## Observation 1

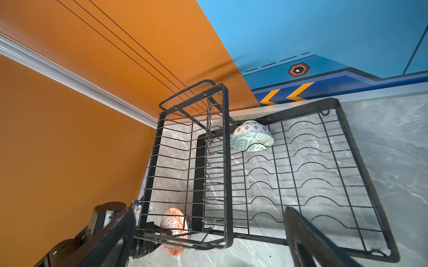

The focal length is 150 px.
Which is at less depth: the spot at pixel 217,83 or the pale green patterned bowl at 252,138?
pale green patterned bowl at 252,138

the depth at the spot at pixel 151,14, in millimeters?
316

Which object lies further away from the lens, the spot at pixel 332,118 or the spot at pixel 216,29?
spot at pixel 332,118

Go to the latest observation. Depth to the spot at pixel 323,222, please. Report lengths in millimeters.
324

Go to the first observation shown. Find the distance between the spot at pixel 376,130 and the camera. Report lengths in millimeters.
333

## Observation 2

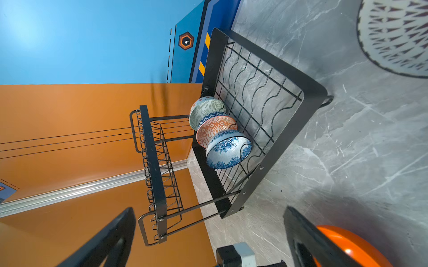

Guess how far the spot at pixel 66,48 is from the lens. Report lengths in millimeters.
339

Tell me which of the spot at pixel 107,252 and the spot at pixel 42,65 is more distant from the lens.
spot at pixel 42,65

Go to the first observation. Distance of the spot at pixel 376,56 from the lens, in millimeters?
307

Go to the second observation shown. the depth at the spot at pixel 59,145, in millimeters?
538

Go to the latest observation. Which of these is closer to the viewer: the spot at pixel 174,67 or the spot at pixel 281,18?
spot at pixel 281,18

